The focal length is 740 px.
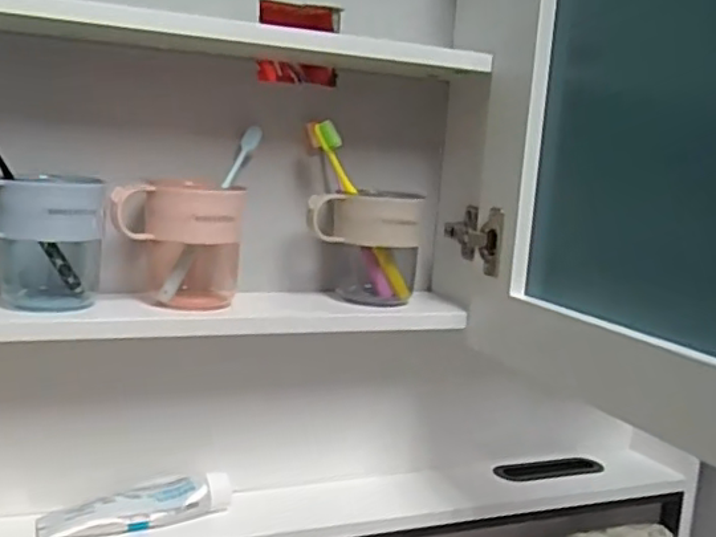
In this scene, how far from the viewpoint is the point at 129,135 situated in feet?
2.300

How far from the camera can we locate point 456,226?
0.713 metres

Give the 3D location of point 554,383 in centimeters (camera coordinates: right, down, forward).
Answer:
(15.1, 8.9, 58.3)

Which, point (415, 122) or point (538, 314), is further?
point (415, 122)

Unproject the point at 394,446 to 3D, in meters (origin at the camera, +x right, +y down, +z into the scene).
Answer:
(0.040, 0.203, 0.850)

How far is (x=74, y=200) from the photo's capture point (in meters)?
0.562

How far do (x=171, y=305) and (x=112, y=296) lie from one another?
0.165 ft

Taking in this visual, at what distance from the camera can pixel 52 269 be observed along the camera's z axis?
1.942 feet

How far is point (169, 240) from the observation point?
2.025ft

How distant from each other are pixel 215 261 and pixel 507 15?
33.1 centimetres

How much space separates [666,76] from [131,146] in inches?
18.56

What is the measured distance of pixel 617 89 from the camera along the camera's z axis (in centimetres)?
63.4

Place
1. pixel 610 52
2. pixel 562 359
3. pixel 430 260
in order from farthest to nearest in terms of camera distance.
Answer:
1. pixel 430 260
2. pixel 610 52
3. pixel 562 359

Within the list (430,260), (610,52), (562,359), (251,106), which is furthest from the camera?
(430,260)

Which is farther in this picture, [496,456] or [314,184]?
[496,456]

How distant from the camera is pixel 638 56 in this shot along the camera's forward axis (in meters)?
0.602

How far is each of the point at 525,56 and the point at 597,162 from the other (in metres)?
0.115

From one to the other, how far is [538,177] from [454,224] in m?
0.114

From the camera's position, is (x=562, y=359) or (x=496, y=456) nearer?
(x=562, y=359)

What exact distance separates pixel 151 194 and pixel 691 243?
1.369 feet

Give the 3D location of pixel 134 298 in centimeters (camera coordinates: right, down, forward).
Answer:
(-19.2, 2.6, 62.1)

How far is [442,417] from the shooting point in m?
0.822

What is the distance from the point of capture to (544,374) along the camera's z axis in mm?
593
